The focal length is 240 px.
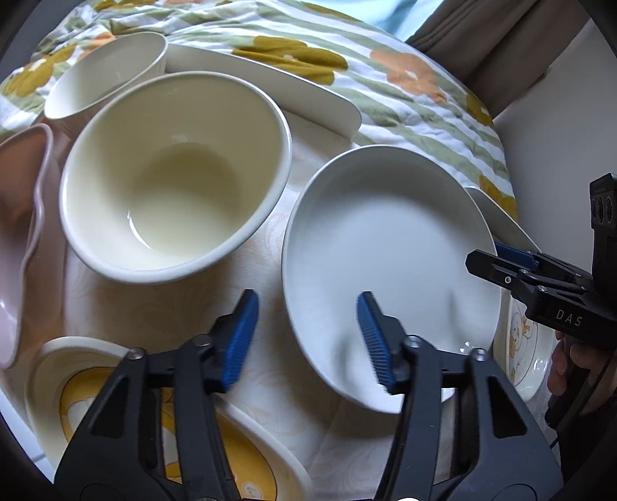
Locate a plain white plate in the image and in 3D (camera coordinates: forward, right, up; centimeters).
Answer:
[390, 247], at (15.6, 5.5, -0.7)

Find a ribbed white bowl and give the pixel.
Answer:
[104, 73]

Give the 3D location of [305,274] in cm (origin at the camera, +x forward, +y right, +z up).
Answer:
(12.2, -0.2, -1.9)

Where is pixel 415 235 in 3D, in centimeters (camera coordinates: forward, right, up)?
(16.6, 7.9, 0.1)

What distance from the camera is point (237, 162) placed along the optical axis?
12.3 cm

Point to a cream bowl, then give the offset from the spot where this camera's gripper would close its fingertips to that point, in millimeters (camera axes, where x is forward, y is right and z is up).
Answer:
[174, 170], offset (-6, -83, 76)

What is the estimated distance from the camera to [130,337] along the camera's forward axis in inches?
3.78

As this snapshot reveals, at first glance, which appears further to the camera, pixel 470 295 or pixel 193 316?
pixel 470 295

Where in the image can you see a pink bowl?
(19, 231)

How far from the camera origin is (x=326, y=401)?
0.114 meters

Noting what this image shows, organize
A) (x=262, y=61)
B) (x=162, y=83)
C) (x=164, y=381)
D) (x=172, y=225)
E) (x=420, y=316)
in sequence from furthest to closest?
(x=262, y=61) > (x=420, y=316) > (x=172, y=225) > (x=162, y=83) > (x=164, y=381)

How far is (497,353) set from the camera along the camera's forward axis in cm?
14.5

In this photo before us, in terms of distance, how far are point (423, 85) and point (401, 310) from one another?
0.751 meters

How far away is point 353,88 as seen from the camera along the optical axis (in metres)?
0.466

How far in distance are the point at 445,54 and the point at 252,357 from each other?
1.244m

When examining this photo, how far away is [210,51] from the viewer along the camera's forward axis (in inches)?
5.30

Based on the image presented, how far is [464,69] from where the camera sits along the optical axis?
2.392 ft

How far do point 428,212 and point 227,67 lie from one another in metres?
0.199

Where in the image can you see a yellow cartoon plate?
(78, 393)

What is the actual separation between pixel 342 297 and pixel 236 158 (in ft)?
0.325

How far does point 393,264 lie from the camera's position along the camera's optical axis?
15.3 cm

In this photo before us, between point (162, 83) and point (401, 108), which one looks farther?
point (401, 108)

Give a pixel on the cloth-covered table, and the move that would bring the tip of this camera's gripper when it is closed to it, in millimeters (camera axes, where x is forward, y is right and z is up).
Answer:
(270, 247), offset (4, -22, 29)
